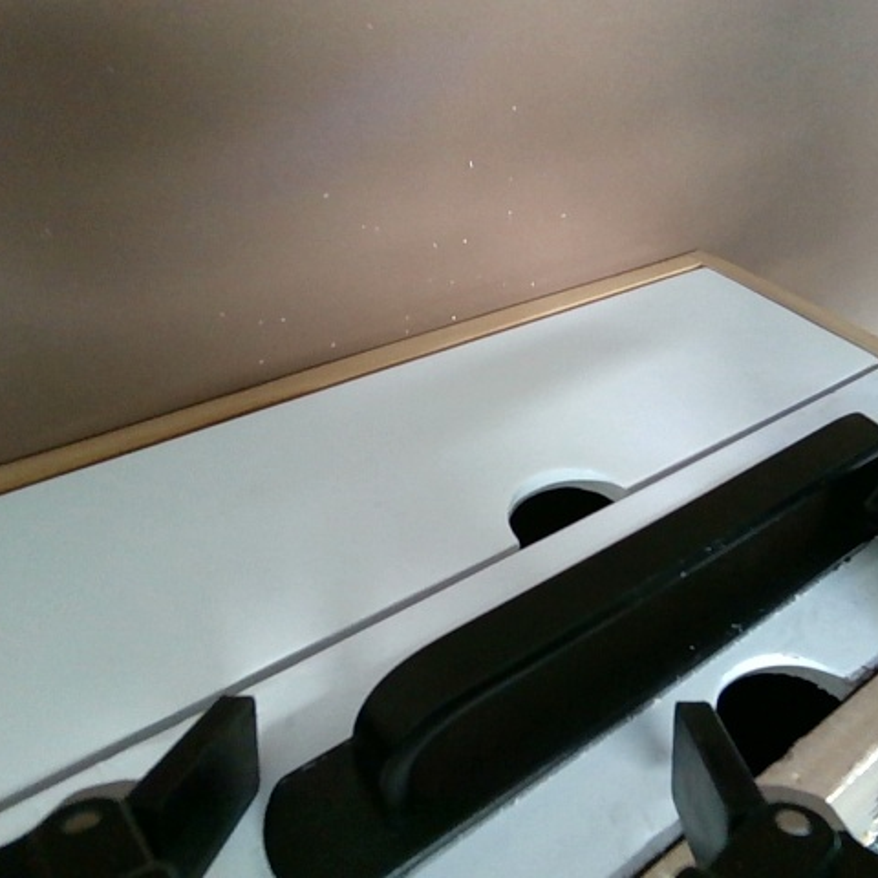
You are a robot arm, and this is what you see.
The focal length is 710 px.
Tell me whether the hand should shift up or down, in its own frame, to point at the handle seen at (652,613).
You'd move up.
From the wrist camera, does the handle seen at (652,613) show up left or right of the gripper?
Looks like right.
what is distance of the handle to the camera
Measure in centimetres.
It's roughly 17.1 centimetres from the lens.
